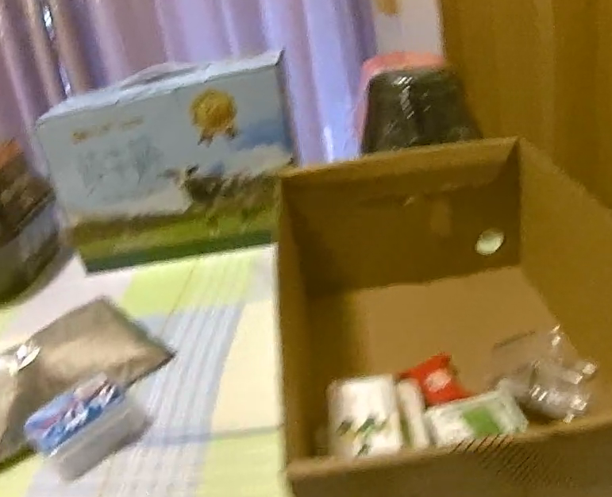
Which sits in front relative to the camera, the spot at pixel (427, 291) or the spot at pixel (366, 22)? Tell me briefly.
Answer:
Looks like the spot at pixel (427, 291).
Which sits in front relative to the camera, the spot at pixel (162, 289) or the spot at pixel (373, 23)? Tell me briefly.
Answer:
Looks like the spot at pixel (162, 289).
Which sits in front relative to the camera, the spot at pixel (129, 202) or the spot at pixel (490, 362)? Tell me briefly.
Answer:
Looks like the spot at pixel (490, 362).
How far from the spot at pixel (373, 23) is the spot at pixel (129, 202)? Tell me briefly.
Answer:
Somewhere around 1.045 metres.
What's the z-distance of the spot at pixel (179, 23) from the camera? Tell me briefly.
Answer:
The spot at pixel (179, 23) sits about 1.494 metres away.
